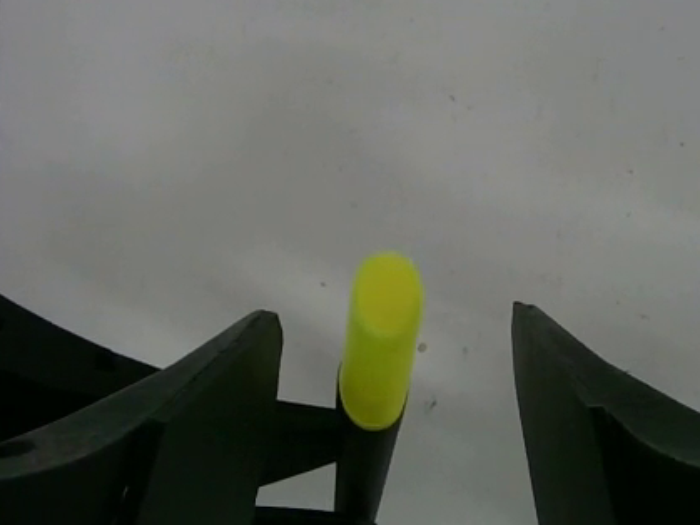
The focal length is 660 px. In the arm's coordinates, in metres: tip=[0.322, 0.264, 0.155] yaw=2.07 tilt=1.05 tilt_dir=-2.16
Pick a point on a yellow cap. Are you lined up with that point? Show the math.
Yellow cap: pixel (388, 290)
Where the gripper would land if lowered straight down: (396, 320)
Error right in the image ~ 0.004 m
Error up in the image ~ 0.008 m
Image right, in the arm's axes = (cos(yaw), sin(yaw)) = (cos(2.07), sin(2.07)) = (-0.479, 0.878)
Image up, in the arm's axes = (-sin(yaw), cos(yaw)) = (-0.878, -0.479)
Move = error right * image right + error up * image up = 0.004 * (-0.479, 0.878) + 0.008 * (-0.878, -0.479) = (-0.009, 0.000) m
Goal = tip + move = (0.322, 0.264) + (-0.009, 0.000) = (0.313, 0.264) m
Distance to move = sqrt((-0.009)**2 + 0.000**2) = 0.009 m
Lined up (within 0.02 m)? 0.009 < 0.02, so yes
